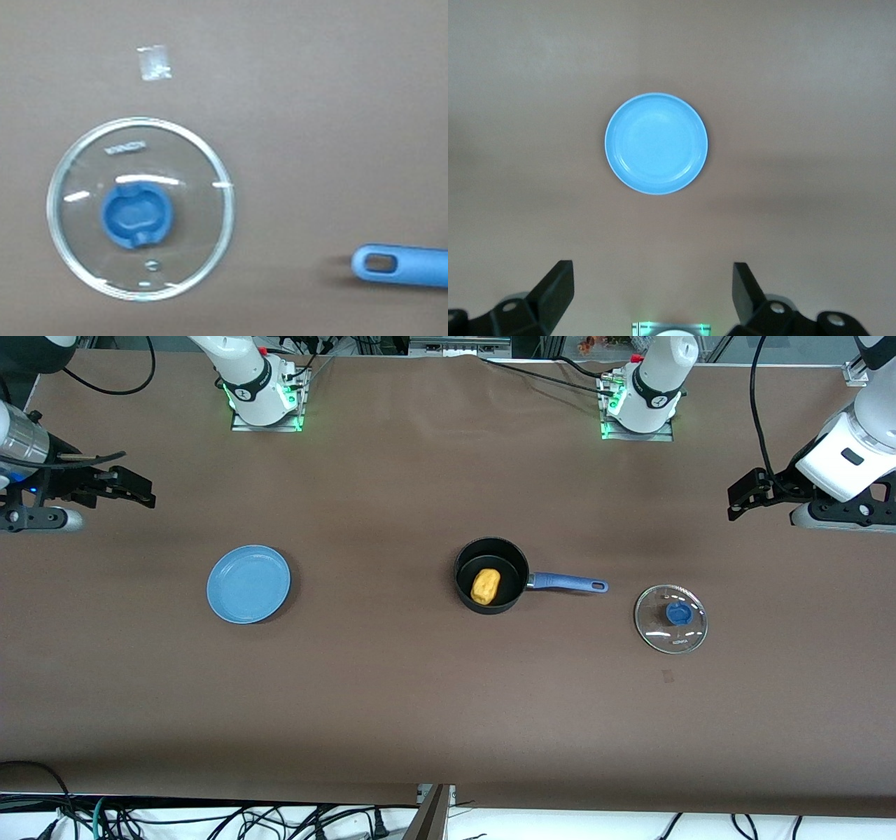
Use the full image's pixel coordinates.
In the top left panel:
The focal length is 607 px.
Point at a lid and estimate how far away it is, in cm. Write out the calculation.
Position in the image: (140, 210)
Opposite edges: (47, 209), (233, 209)
Span in pixels = 233 - 47 = 186 px
Physical span: about 17.4 cm
Distance from the camera = focal length * physical span / span in pixels = 607 * 17.4 / 186 = 56.8 cm
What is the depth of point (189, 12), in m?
0.54
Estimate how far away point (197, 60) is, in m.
0.55
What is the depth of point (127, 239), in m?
0.55
